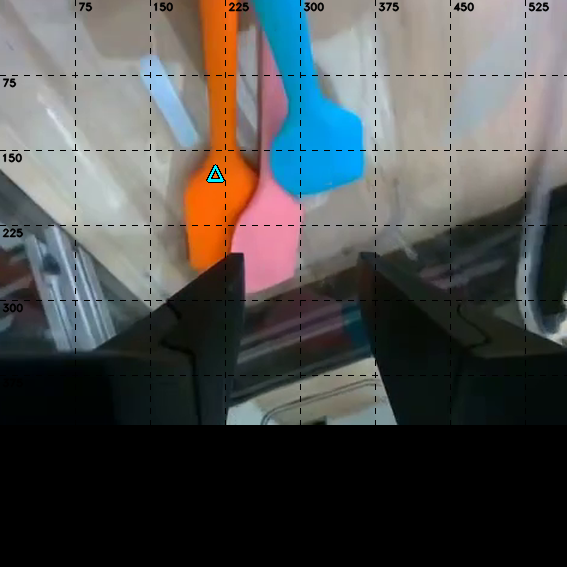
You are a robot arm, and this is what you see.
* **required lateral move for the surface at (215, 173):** left
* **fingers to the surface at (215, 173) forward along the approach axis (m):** 0.070
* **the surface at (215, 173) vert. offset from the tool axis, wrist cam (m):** up 0.009
